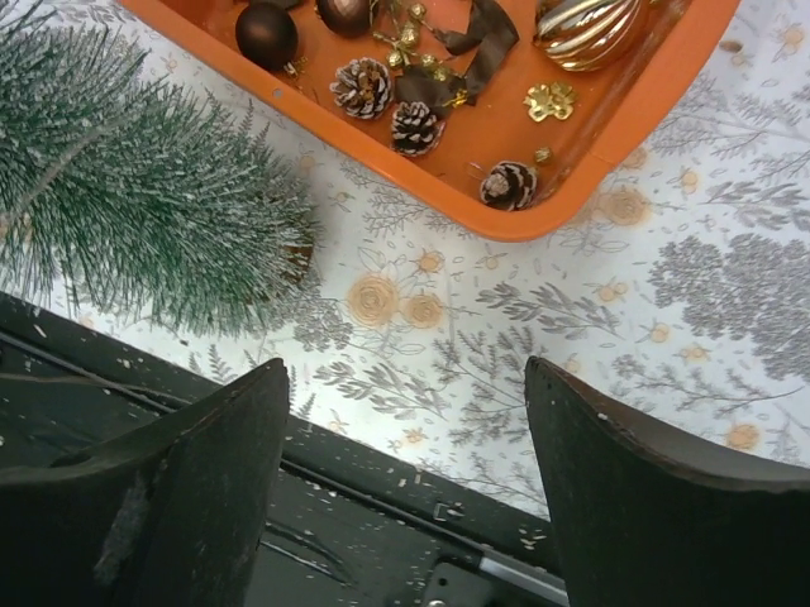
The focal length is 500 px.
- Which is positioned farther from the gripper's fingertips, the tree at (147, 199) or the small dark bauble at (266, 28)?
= small dark bauble
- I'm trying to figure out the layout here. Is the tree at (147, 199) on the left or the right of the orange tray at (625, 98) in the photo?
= left
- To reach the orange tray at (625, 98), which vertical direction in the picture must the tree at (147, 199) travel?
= up
